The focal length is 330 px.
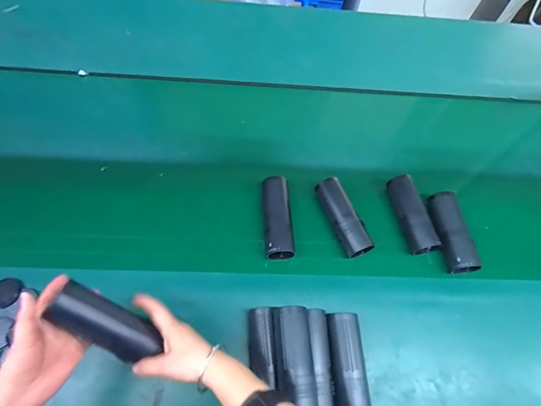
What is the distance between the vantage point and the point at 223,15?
1103mm

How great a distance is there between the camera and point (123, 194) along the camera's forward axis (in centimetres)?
69.6

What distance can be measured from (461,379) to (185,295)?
0.498 meters

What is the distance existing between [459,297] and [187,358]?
1.668 feet

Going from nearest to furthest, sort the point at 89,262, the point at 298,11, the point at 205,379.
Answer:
the point at 205,379, the point at 89,262, the point at 298,11

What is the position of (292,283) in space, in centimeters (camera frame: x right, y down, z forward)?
(4.2, 15.4, 62.0)

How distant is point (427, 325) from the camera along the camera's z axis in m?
0.597

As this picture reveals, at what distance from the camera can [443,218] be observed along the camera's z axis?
65.9 cm

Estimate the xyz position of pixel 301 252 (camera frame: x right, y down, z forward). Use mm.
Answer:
(62, 99, 655)

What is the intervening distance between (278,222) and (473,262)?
37.5 centimetres

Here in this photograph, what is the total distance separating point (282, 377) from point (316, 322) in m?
0.101

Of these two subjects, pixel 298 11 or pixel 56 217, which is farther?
pixel 298 11

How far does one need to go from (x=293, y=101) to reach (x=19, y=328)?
2.213 feet

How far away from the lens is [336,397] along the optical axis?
19.60 inches

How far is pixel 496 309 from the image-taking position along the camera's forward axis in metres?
0.613

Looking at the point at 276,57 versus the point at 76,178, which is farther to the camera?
the point at 276,57

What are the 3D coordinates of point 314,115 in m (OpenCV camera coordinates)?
(0.111, -0.219, 0.815)

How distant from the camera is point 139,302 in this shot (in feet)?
1.507

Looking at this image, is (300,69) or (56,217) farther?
(300,69)

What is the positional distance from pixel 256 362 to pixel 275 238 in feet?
0.696

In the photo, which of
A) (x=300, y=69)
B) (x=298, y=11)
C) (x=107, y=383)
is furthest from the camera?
(x=300, y=69)

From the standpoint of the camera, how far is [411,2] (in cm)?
175.6

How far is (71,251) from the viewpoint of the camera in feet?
2.073
